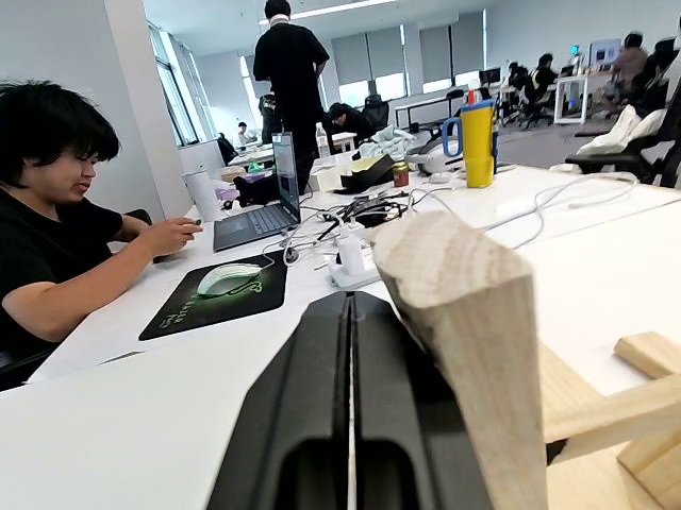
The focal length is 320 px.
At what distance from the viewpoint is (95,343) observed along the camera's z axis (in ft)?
1.794

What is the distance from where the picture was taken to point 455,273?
0.063m

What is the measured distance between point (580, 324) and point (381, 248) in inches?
14.68

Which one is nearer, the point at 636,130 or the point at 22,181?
the point at 22,181

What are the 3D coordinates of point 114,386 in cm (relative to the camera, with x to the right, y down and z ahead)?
(-30.9, 14.2, 42.9)

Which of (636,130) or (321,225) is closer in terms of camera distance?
(321,225)

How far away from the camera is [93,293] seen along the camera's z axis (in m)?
0.677

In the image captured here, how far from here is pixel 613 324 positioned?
34.5 cm

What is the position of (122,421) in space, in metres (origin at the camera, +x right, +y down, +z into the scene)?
(-0.256, 0.162, 0.368)

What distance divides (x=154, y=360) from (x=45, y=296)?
0.362 metres

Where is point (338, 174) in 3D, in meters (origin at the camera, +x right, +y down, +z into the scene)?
(-0.034, -0.424, 1.308)

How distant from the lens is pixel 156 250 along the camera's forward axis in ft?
2.539

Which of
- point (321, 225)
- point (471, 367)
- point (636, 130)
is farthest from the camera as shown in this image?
point (636, 130)

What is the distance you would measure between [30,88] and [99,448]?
0.770 meters

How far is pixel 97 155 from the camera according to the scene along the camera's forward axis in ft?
2.518

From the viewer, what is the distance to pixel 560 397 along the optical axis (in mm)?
256

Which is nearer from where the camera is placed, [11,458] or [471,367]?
[471,367]

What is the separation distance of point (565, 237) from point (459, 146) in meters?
0.466

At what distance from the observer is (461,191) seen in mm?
882

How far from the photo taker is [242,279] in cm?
64.0

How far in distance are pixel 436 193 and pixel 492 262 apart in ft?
3.010

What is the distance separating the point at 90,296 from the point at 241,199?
2.345 feet

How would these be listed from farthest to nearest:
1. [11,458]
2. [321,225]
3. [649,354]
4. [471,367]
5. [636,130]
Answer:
[636,130], [321,225], [11,458], [649,354], [471,367]
